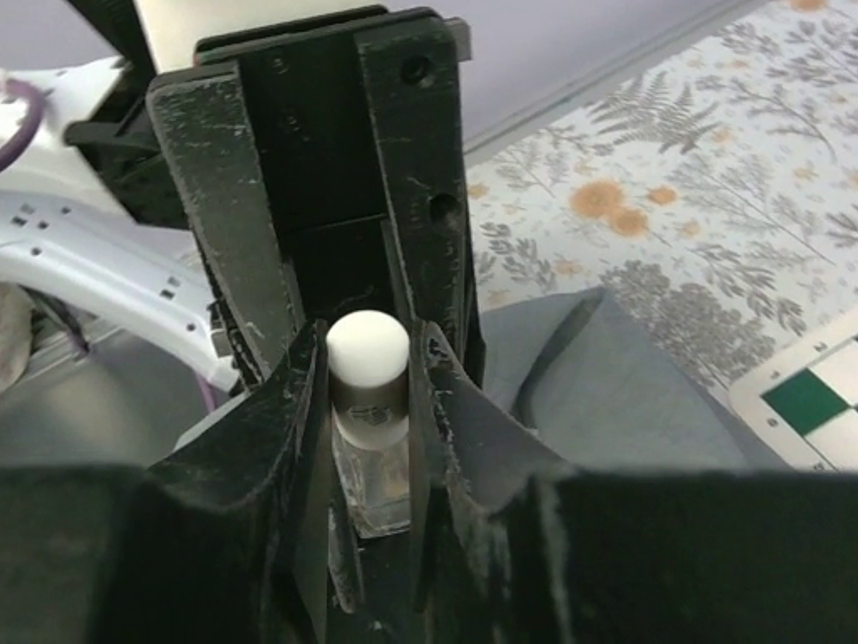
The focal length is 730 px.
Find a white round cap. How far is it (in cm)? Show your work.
Position in the image: (369, 342)
Endpoints: (366, 311), (366, 388)
Size in pixels = 388 - 311 = 77 px
Real size ~ 1.4 cm
Distance from the camera = focal length * real size / size in pixels = 730 * 1.4 / 77 = 13.3 cm
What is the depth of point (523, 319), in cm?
49.2
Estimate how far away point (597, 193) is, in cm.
65.1
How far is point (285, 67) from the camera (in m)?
0.172
